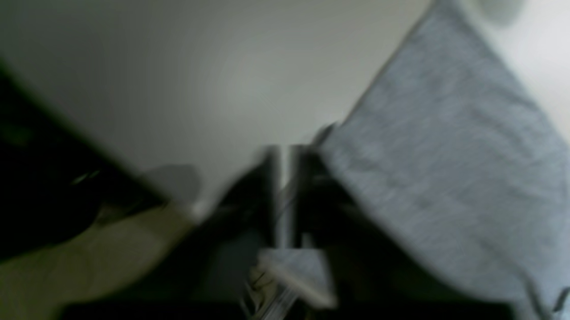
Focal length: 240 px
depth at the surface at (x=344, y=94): 25 cm
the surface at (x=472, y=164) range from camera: 28 cm
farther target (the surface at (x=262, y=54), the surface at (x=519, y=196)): The surface at (x=519, y=196)
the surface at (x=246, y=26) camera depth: 24 cm
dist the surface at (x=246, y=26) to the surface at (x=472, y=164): 29 cm
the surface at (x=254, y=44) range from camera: 24 cm
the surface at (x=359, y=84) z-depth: 25 cm
